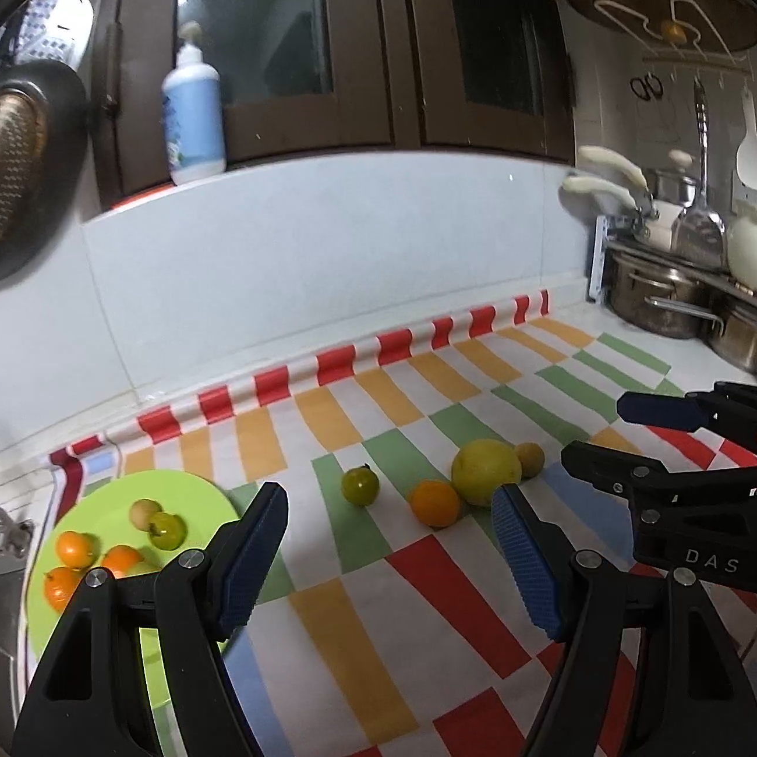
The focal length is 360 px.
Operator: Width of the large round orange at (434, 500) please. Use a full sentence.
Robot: To grasp the large round orange at (434, 500), the gripper must open about 3.4 cm.
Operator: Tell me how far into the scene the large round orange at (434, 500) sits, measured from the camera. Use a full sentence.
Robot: As far as I can tell, the large round orange at (434, 500) is 22.7 cm from the camera.
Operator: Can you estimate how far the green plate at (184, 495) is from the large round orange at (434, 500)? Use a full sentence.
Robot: The Euclidean distance from the large round orange at (434, 500) to the green plate at (184, 495) measures 19.9 cm.
